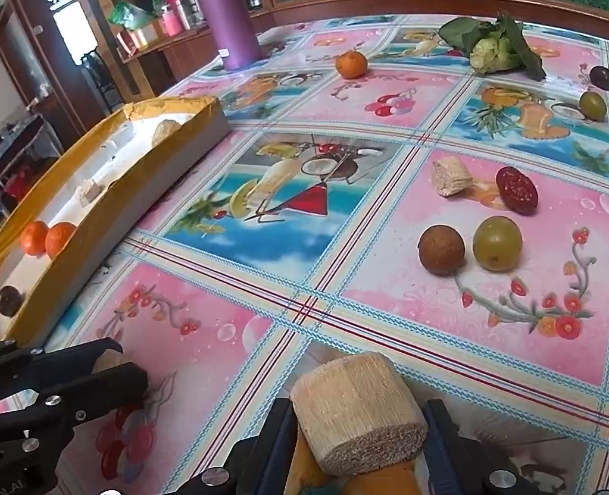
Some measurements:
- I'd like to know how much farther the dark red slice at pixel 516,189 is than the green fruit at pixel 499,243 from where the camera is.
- Looks like 2.5 cm.
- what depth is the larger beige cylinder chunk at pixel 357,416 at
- The larger beige cylinder chunk at pixel 357,416 sits about 9.2 cm away.
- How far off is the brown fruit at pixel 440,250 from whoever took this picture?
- Roughly 14.7 cm from the viewpoint.
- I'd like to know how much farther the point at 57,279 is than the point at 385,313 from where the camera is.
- It's 6.2 cm farther away.
